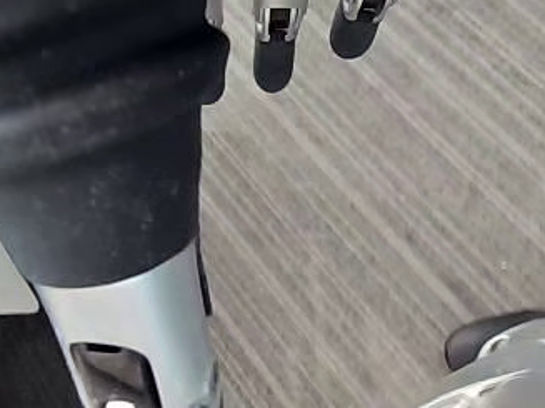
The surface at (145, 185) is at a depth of 0.063 metres.
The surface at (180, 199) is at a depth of 0.068 metres.
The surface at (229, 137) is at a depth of 0.798 metres.
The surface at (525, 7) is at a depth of 0.702 metres.
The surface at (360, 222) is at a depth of 0.697 metres.
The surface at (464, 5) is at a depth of 0.726 metres.
